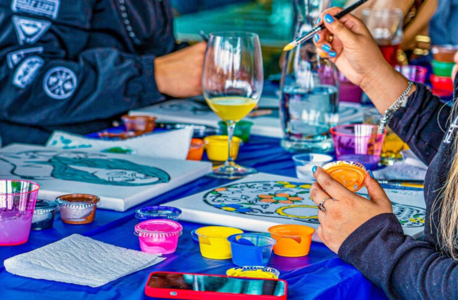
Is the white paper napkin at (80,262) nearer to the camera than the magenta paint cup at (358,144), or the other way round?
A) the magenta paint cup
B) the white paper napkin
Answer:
B
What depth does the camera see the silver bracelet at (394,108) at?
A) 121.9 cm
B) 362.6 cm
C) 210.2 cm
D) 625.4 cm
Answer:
A
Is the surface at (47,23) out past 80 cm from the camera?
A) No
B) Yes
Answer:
B
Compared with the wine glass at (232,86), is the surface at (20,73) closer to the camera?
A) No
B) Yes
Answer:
A
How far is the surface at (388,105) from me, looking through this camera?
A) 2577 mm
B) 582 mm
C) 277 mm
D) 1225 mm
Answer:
D
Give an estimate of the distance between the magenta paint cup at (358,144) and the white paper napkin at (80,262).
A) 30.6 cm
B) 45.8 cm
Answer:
B
